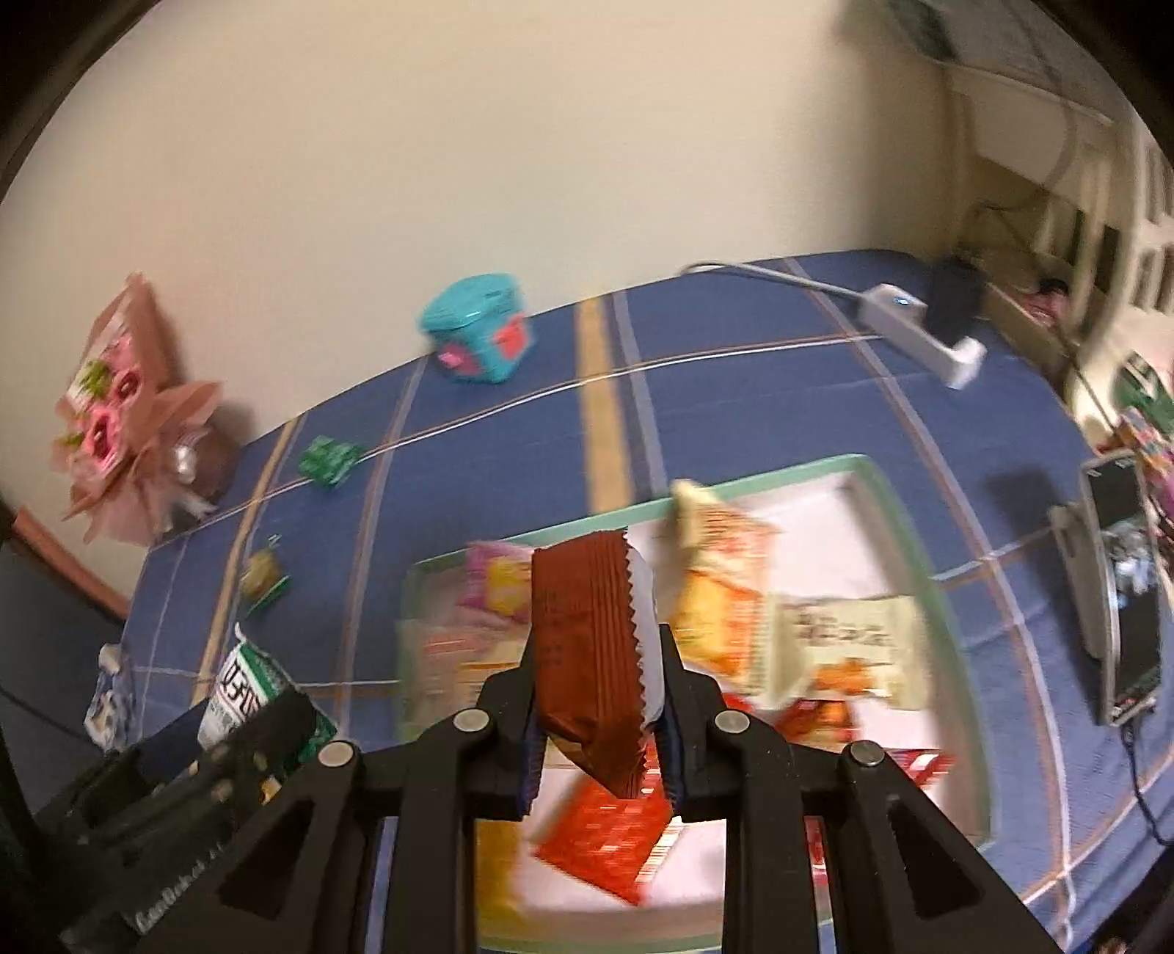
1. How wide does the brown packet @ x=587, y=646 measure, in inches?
Roughly 1.0 inches.
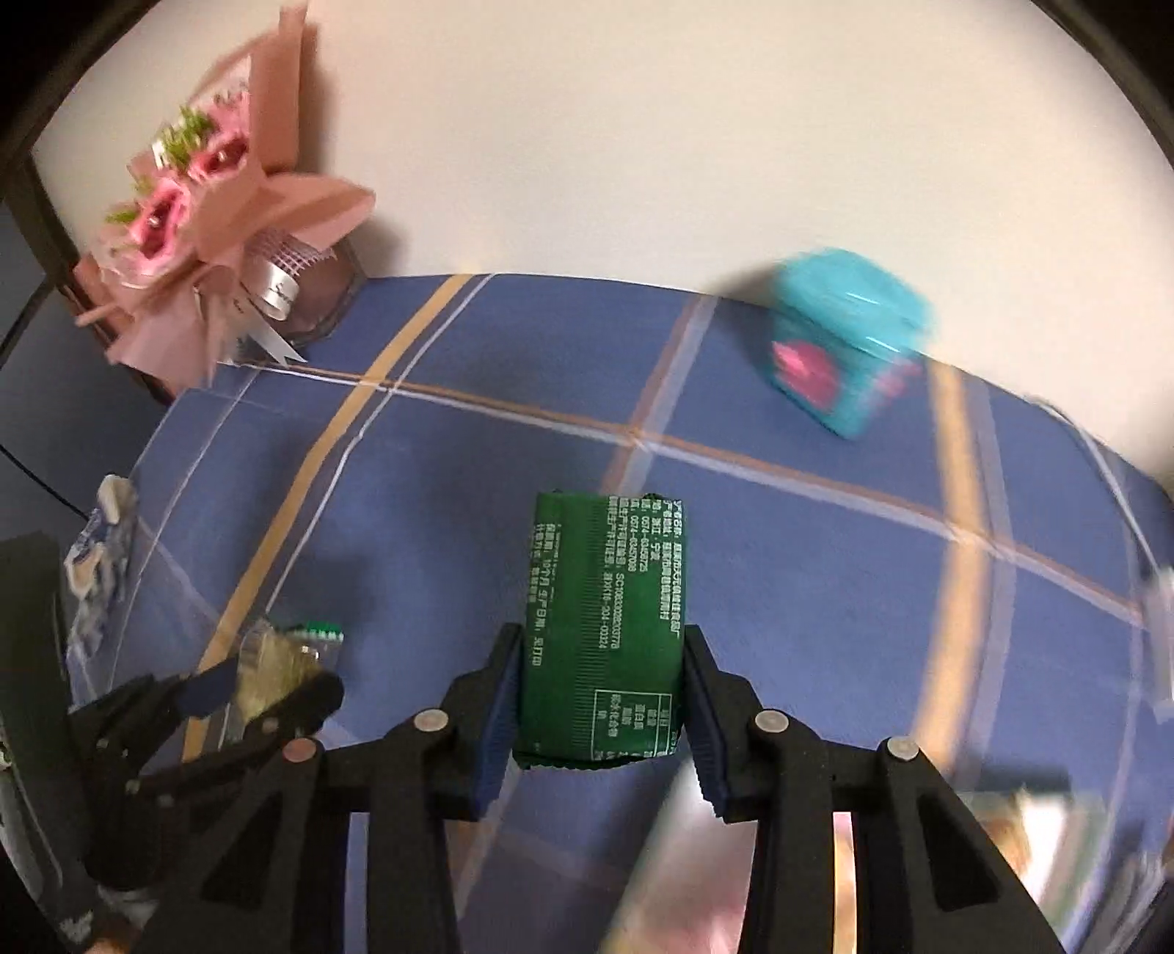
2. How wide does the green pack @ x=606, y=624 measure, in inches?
Roughly 1.5 inches.
